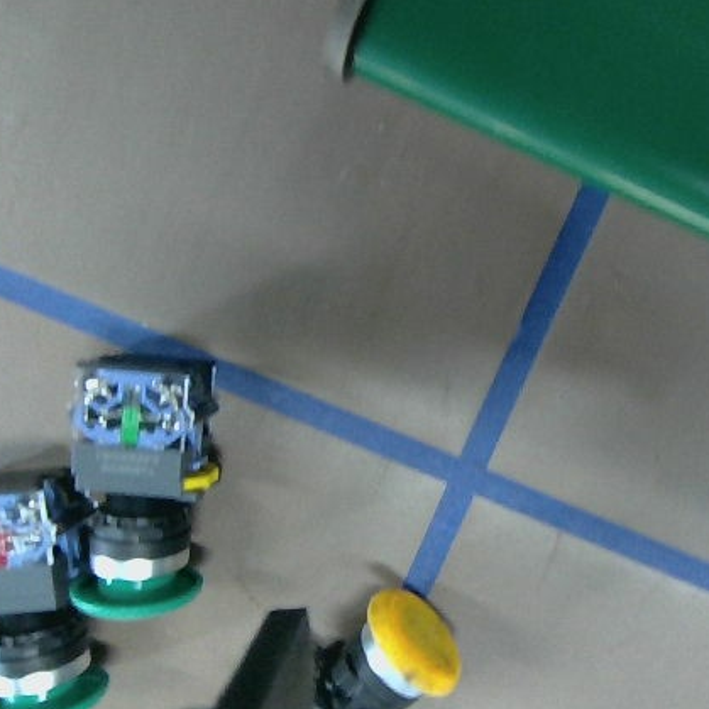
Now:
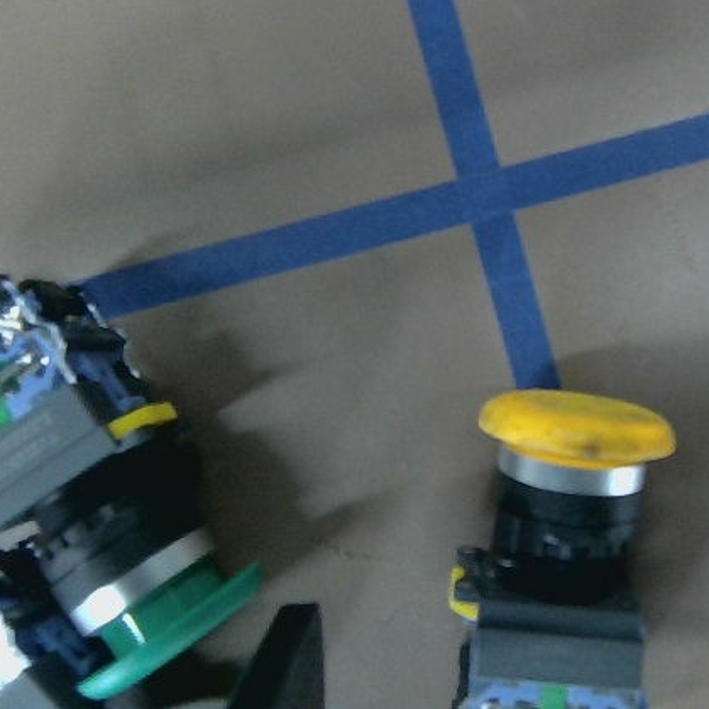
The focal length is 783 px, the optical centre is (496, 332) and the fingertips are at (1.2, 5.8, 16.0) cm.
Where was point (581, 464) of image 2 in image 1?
[397, 677]
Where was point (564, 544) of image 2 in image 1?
[362, 699]
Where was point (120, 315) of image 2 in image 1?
[225, 390]
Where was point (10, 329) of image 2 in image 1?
[168, 397]
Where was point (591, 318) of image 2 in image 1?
[470, 576]
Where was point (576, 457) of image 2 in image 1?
[397, 674]
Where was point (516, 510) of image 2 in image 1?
[352, 666]
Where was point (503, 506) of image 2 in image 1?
[347, 656]
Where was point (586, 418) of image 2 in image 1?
[419, 651]
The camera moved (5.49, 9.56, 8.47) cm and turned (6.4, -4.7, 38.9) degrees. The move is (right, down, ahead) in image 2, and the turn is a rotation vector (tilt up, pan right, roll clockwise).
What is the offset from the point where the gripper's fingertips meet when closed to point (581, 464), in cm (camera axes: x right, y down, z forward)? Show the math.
Match in image 1: (397, 677)
Lens distortion: small
With the camera's turn undone = (397, 677) rotated by (-6.4, 4.7, -38.9) degrees = (736, 746)
Disparity in y = 746 - 464 = 282 px
Pixels from centre = 746 - 332 = 414 px
Depth = (focal length · move down - pixels from centre · move ahead) / disparity = (783 · 9.56 - 414 · 8.47) / 282 = (7485.48 - 3506.58) / 282 = 3978.9 / 282 = 14.1 cm
Right of the camera = (x - centre x) · depth / focal length = (581 - 496) · 14.1 / 783 = 1.5 cm
Down from the camera = (y - centre y) · depth / focal length = (464 - 332) · 14.1 / 783 = 2.4 cm
From the fingertips = (right, down, depth) - fingertips = (1.5, 2.4, 14.1) - (1.2, 5.8, 16.0) = (0.3, -3.4, -1.9) cm
Between the fingers? no
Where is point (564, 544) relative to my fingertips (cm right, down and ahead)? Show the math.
Match in image 1: (362, 699)
Lens distortion: small
With the camera's turn undone = (362, 699) rotated by (-6.4, 4.7, -38.9) degrees = (722, 789)
Disparity in y = 789 - 544 = 245 px
Pixels from centre = 789 - 332 = 457 px
Depth = (focal length · move down - pixels from centre · move ahead) / disparity = (783 · 9.56 - 457 · 8.47) / 245 = (7485.48 - 3870.79) / 245 = 3614.69 / 245 = 14.8 cm
Right of the camera = (x - centre x) · depth / focal length = (564 - 496) · 14.8 / 783 = 1.3 cm
Down from the camera = (y - centre y) · depth / focal length = (544 - 332) · 14.8 / 783 = 4.0 cm
From the fingertips = (right, down, depth) - fingertips = (1.3, 4.0, 14.8) - (1.2, 5.8, 16.0) = (0.1, -1.8, -1.2) cm
Between the fingers? no
